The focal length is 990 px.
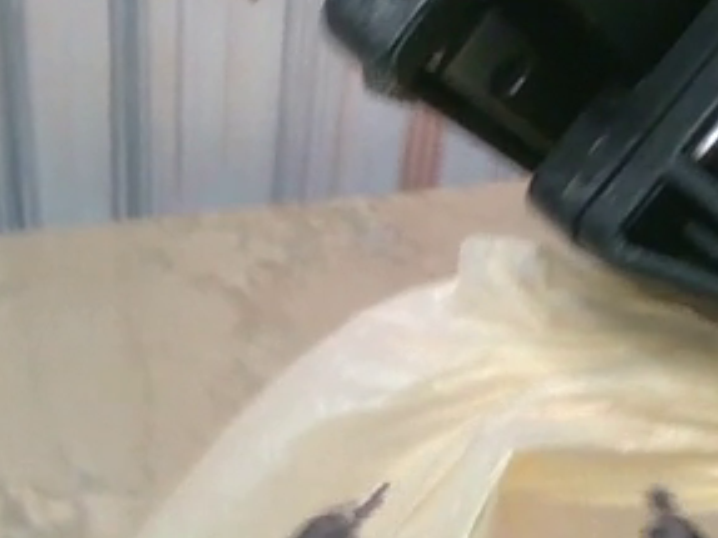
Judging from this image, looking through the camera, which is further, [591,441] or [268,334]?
[268,334]

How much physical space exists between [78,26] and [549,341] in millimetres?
563

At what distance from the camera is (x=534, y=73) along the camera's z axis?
0.111 metres

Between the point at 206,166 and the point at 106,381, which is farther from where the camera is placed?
the point at 206,166

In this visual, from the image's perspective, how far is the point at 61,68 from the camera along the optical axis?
651 millimetres

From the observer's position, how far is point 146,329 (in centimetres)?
54.8

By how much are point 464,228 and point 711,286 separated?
567 millimetres

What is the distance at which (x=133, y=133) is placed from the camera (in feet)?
2.271

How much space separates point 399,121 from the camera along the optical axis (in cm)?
76.6

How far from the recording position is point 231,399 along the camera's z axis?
507 mm

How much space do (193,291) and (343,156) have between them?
0.734ft

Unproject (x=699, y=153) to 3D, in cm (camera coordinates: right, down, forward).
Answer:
(3.8, -1.3, 10.6)

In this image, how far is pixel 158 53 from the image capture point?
66.8cm

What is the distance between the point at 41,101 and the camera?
0.658m

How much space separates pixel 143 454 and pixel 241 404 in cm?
5.6

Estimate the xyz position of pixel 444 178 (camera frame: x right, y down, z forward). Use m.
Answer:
(0.071, -0.075, 0.812)

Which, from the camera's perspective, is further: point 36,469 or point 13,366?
point 13,366
